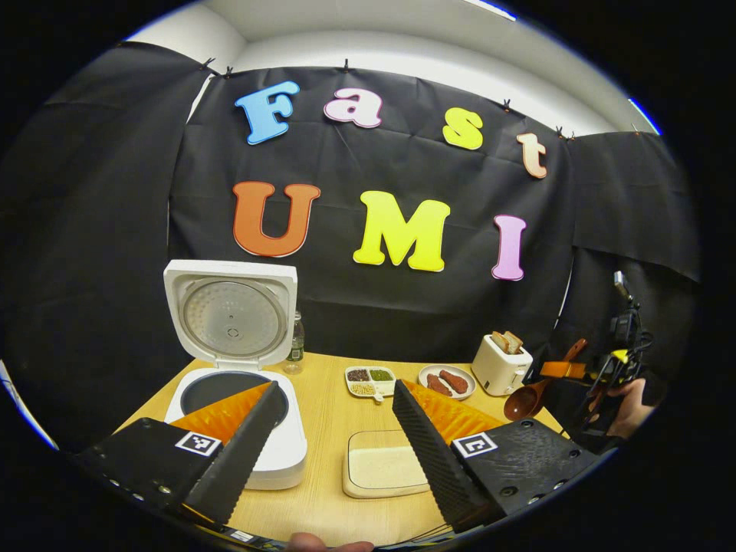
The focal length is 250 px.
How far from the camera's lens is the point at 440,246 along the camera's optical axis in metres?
0.857

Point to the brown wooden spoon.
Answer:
(523, 402)

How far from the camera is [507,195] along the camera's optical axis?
0.810m

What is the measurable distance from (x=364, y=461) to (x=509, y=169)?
1.142 meters

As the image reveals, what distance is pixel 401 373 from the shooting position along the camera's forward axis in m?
0.695

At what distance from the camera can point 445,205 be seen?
0.834 meters

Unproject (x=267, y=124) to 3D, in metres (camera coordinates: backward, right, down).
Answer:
(-0.685, -0.352, -0.641)

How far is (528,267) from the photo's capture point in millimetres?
821

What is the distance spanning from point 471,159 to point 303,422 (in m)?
1.102

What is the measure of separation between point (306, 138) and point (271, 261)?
1.709 feet

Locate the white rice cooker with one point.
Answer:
[275,460]

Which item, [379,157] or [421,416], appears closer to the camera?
[421,416]

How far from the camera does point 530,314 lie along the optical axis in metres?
0.825

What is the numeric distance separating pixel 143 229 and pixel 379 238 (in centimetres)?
83.1

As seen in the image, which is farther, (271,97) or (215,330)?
(271,97)

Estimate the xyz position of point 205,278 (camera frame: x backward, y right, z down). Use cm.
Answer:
(-31.8, -24.9, 0.5)

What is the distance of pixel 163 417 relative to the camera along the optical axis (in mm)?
287

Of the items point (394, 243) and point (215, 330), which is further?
point (394, 243)

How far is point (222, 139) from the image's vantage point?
0.660 metres
